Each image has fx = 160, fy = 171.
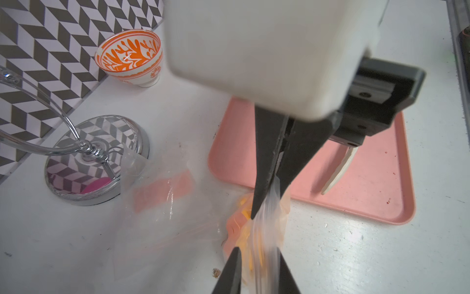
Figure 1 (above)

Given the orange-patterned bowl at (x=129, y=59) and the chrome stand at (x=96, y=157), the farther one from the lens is the orange-patterned bowl.
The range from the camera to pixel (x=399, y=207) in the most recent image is 9.2 inches.
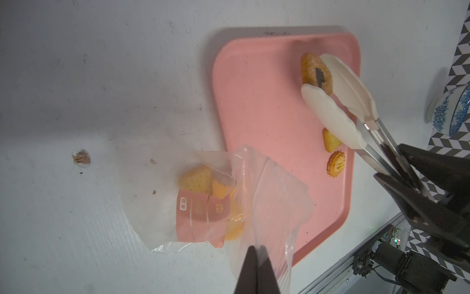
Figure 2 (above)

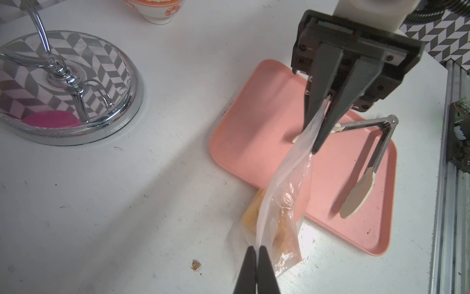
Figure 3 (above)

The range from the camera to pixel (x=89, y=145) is 8.1 inches.
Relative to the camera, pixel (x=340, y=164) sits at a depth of 11.0 inches.
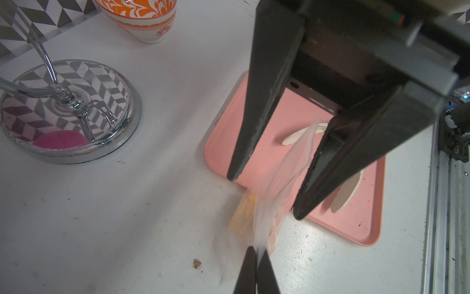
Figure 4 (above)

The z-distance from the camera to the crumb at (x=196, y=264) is 8.3 inches.
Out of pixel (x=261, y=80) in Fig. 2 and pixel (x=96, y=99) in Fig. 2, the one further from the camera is pixel (x=261, y=80) in Fig. 2.
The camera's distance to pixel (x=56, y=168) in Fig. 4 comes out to 8.5 inches.
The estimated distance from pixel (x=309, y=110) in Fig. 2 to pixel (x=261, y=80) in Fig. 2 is 3.4 inches.
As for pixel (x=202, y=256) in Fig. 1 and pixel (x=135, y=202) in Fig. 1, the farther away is pixel (x=135, y=202) in Fig. 1.
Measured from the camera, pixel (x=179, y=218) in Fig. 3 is 8.0 inches away.
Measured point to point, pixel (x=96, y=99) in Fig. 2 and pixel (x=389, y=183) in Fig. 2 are 11.8 inches apart.
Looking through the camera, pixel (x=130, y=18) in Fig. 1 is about 16.1 inches away.
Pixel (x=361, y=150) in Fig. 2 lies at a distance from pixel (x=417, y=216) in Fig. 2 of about 3.8 inches.
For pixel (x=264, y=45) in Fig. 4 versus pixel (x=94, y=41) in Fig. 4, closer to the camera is pixel (x=264, y=45) in Fig. 4.
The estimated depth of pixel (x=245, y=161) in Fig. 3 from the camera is 9.5 inches.
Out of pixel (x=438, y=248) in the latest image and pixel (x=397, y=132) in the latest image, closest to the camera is pixel (x=397, y=132) in the latest image.
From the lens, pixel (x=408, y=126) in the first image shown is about 11.2 inches away.
